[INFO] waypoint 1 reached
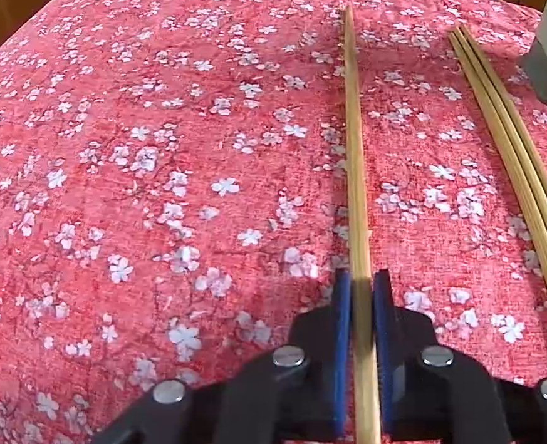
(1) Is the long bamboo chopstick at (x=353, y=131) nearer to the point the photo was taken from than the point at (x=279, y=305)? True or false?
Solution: False
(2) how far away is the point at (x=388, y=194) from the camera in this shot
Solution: 15 centimetres
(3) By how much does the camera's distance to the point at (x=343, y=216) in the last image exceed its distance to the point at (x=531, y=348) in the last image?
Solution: 4 centimetres
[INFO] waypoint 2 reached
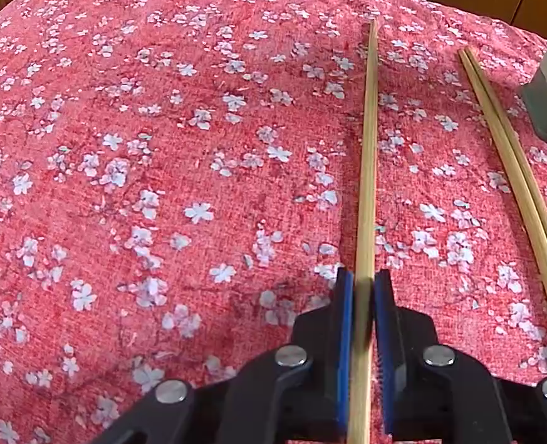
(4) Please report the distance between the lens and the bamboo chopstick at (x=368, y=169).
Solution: 16 centimetres
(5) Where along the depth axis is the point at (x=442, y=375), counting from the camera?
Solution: 7 centimetres
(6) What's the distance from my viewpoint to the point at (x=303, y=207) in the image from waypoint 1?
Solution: 15 centimetres
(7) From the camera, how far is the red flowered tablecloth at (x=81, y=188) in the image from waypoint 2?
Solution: 15 centimetres
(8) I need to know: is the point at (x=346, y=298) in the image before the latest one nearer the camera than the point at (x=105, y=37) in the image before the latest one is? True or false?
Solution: True
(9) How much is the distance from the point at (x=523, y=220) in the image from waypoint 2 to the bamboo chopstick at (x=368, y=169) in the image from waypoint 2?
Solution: 7 centimetres
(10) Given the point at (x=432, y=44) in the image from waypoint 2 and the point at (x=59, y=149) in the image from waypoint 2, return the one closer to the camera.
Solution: The point at (x=59, y=149) in the image from waypoint 2
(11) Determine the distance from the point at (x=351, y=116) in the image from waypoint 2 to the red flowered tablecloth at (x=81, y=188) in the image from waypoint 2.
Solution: 13 centimetres
